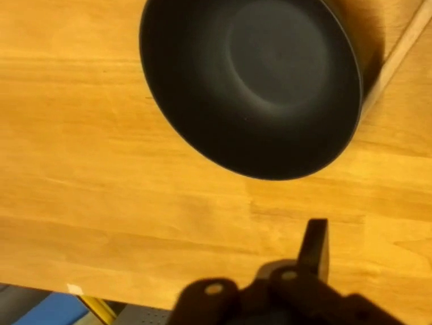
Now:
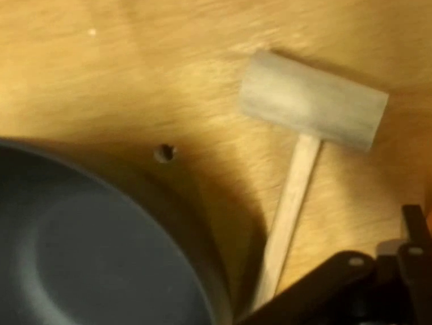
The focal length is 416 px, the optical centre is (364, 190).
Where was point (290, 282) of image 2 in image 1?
[389, 93]
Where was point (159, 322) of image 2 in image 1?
[298, 99]
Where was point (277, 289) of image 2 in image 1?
[381, 95]
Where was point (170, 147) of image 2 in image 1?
out of view
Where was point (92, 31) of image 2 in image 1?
out of view
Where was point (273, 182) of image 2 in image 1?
[397, 24]
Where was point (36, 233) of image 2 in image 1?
[235, 20]
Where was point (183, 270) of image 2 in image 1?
[322, 69]
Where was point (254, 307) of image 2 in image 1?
[363, 103]
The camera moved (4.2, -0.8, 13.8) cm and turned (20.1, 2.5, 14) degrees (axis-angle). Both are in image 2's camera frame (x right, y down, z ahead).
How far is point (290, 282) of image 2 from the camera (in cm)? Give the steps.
In image 1: (389, 93)
Lens distortion: small
With the camera's turn undone = (389, 93) rotated by (-20.1, -2.5, -14) degrees = (364, 239)
Parallax in x = 364 − 290 = 74 px
Pixels from centre = 364 − 364 = 0 px
Depth = (focal length × move right − pixels from centre × move ahead) / parallax = (416 × 4.2 − 0 × 13.8) / 74 = (1747.2 − 0) / 74 = 1747.2 / 74 = 23.6 cm
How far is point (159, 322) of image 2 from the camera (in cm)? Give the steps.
In image 1: (298, 99)
Lens distortion: small
With the camera's turn undone = (298, 99) rotated by (-20.1, -2.5, -14) degrees = (278, 266)
Parallax in x = 278 − 159 = 119 px
Pixels from centre = 278 − 364 = -86 px
Depth = (focal length × move right − pixels from centre × move ahead) / parallax = (416 × 4.2 − (-86) × 13.8) / 119 = (1747.2 − (-1186.8)) / 119 = 2934 / 119 = 24.7 cm
